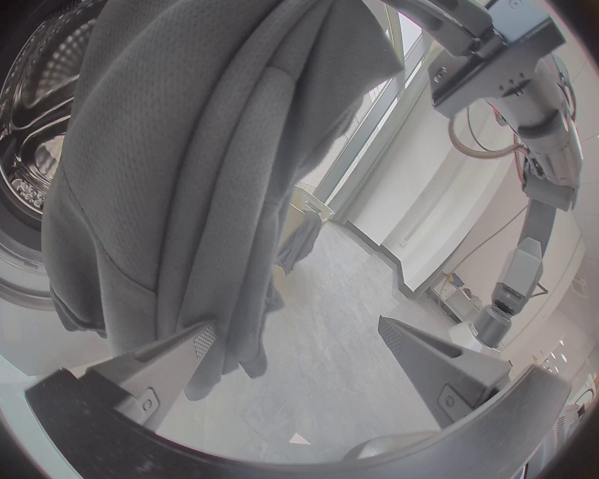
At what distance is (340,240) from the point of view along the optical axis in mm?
1734

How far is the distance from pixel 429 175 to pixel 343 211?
1.134m

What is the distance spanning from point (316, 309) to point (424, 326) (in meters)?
1.219

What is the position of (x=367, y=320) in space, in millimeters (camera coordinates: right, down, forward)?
(389, 468, 899)

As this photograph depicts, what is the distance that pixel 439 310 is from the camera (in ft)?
5.725

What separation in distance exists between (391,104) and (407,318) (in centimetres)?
205.9

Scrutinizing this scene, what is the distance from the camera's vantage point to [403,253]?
205.6 centimetres

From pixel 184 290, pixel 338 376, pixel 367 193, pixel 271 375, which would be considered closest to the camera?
pixel 184 290

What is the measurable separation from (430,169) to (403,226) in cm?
77.3

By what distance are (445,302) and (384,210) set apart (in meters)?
1.470

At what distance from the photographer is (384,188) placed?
6.132 feet

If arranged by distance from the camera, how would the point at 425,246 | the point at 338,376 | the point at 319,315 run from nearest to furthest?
1. the point at 338,376
2. the point at 319,315
3. the point at 425,246

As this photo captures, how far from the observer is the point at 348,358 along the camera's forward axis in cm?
61.9

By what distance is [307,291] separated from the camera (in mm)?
835

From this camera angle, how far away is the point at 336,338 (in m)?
0.681

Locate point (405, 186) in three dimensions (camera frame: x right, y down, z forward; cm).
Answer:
(124.9, -61.4, 177.6)

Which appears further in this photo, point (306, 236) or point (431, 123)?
point (431, 123)

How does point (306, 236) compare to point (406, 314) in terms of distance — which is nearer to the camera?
point (306, 236)

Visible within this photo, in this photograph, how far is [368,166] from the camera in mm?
1701

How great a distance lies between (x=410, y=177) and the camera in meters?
1.725

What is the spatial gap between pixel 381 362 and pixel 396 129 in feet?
6.826

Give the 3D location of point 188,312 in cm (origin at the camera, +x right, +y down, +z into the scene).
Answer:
(-5.8, 3.9, 7.7)

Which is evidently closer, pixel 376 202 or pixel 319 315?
pixel 319 315
